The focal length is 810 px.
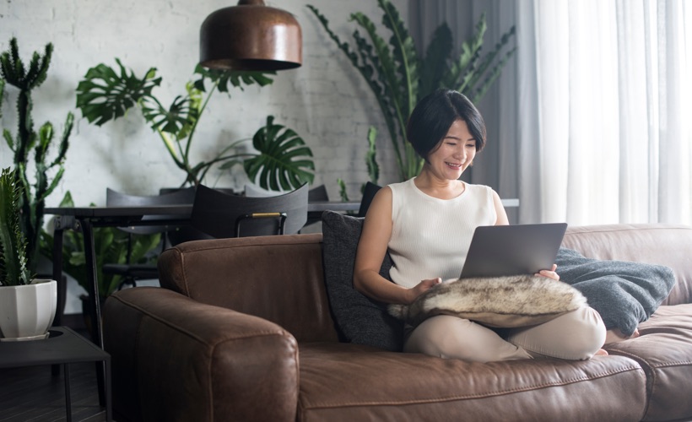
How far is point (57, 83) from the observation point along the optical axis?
4824mm

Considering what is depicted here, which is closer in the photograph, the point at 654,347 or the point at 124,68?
the point at 654,347

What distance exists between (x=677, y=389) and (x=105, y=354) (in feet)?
4.50

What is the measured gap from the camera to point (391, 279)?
228cm

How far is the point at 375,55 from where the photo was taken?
581 cm

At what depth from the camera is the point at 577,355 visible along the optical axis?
77.2 inches

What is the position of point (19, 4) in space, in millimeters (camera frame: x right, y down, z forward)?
(-1906, -1206, 4711)

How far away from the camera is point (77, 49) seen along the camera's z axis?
192 inches

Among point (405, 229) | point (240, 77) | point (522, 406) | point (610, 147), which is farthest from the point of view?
point (240, 77)

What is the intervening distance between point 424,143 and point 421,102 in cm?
12

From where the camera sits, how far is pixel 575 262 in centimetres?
254

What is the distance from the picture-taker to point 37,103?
477cm

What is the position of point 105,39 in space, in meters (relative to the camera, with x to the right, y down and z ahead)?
(-1.47, -1.05, 4.95)

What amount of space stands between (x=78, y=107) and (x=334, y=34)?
191cm

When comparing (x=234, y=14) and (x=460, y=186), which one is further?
(x=234, y=14)

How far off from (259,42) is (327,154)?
8.19ft

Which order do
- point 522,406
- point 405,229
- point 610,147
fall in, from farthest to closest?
1. point 610,147
2. point 405,229
3. point 522,406

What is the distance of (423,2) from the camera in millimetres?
5762

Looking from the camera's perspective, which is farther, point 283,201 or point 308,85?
point 308,85

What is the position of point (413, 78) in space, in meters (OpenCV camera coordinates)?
(0.44, -0.85, 5.19)

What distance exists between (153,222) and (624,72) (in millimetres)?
2479

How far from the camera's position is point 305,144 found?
18.2 ft

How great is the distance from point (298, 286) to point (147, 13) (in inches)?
132
